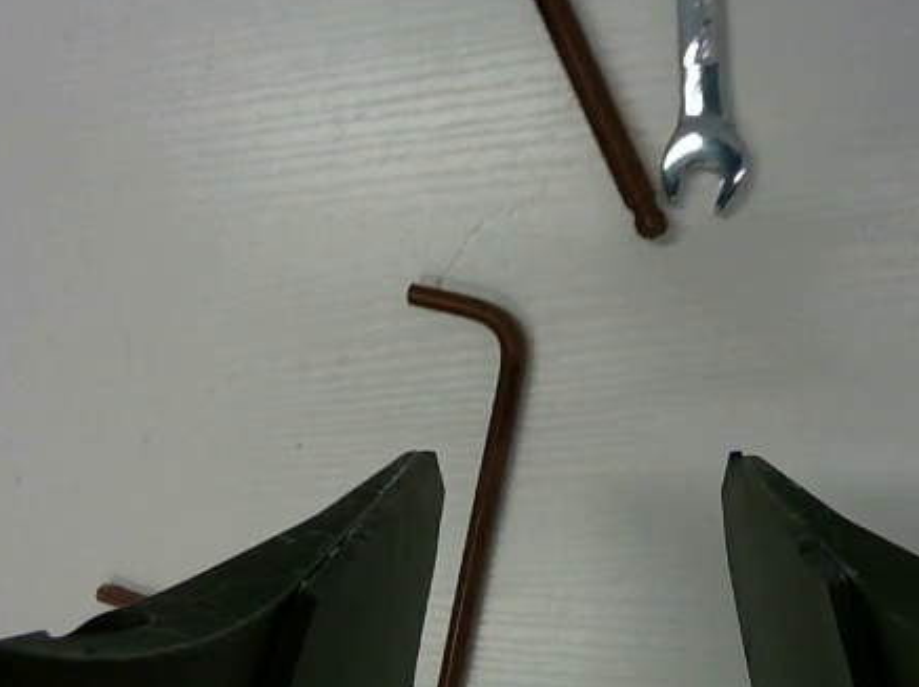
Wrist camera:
Working left-to-right across the frame, which of the long hex key at [507, 328] and the wrench at [703, 143] gets handled last, the long hex key at [507, 328] or the wrench at [703, 143]?
the wrench

Suppose a calibration error shifted a marker from the wrench at [703, 143] to the long hex key at [507, 328]. In which direction is the shift, right or left?
left

